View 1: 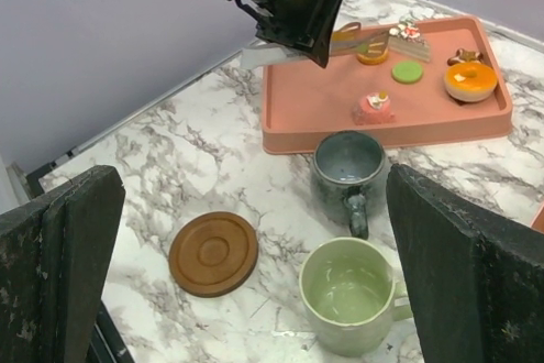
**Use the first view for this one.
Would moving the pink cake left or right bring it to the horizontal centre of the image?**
left

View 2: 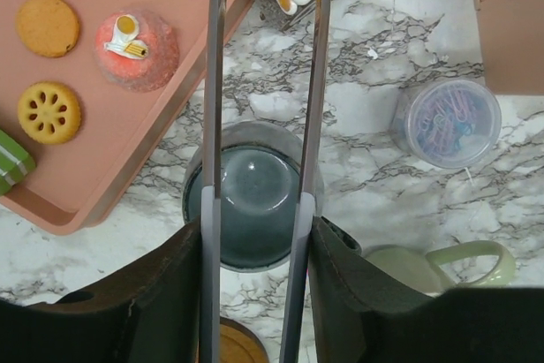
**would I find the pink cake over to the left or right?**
left

